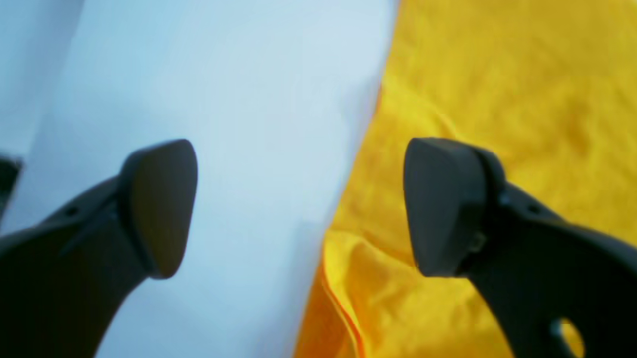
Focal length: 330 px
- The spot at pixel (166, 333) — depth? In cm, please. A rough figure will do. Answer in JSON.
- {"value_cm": 25}
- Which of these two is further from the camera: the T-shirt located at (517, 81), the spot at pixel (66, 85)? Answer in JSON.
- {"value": "spot at pixel (66, 85)"}
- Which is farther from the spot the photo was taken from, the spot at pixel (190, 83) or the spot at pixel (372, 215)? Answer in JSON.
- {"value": "spot at pixel (190, 83)"}
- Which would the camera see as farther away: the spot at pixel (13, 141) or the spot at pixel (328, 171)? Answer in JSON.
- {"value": "spot at pixel (13, 141)"}
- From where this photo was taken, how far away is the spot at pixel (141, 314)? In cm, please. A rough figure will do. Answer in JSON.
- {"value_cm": 25}
